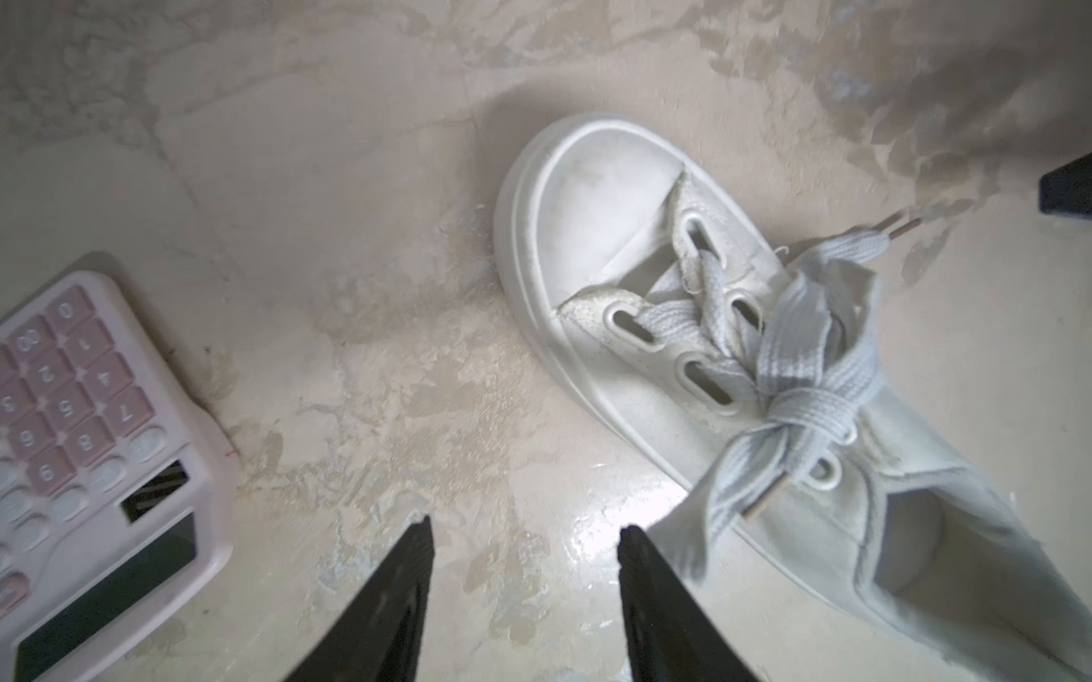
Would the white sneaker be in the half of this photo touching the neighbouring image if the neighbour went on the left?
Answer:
no
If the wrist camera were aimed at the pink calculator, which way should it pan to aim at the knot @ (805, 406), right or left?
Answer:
right
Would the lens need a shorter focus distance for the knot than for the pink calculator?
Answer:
yes
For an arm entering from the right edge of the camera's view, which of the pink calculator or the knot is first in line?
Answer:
the knot
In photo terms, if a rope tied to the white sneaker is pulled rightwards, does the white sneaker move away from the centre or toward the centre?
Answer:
away from the centre
